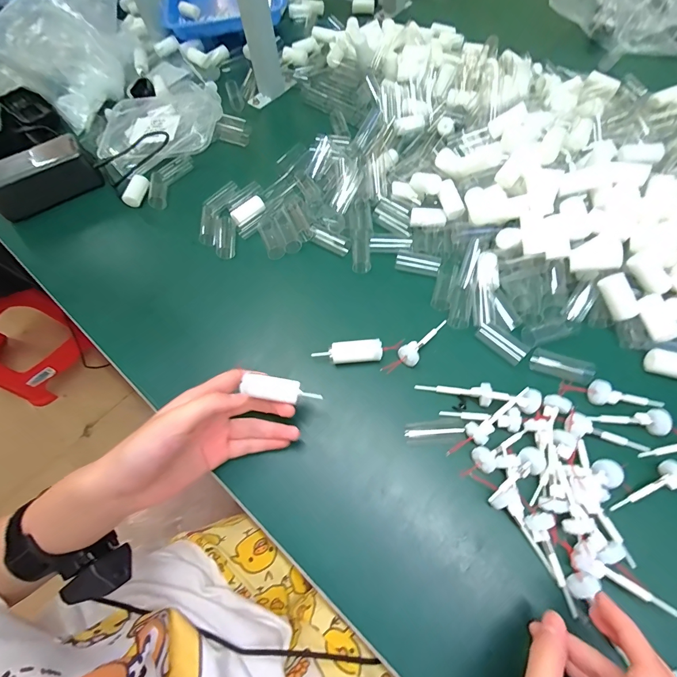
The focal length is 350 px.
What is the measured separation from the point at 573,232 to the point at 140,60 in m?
0.730

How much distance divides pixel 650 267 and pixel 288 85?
1.925 feet

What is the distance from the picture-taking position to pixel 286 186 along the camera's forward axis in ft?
1.496

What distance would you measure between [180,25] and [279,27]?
184mm

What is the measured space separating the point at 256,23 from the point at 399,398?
0.555m

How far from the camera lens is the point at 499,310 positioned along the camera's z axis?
35.7 centimetres

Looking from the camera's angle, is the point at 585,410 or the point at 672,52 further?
the point at 672,52

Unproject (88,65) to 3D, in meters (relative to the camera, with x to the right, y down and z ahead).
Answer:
(-0.382, -0.418, 0.532)

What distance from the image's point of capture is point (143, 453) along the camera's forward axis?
239mm

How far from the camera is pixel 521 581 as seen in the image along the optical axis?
0.263 metres

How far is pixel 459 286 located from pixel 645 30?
1.993 feet

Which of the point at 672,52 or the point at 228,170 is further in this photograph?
the point at 672,52

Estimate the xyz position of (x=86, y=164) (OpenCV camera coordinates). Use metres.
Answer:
(-0.335, -0.231, 0.464)

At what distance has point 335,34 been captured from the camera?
63.5 centimetres

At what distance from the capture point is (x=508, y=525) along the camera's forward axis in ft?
0.906

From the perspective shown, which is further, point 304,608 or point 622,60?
point 622,60

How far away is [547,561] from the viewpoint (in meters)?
0.264

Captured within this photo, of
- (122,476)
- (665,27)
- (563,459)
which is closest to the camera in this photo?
(122,476)

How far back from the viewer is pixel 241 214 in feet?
1.417

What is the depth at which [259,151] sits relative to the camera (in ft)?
1.721

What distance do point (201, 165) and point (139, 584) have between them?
0.527m

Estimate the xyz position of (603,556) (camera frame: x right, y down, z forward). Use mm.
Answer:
(194, 160, 255)

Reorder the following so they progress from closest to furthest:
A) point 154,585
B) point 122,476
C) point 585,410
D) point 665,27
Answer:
1. point 122,476
2. point 585,410
3. point 154,585
4. point 665,27
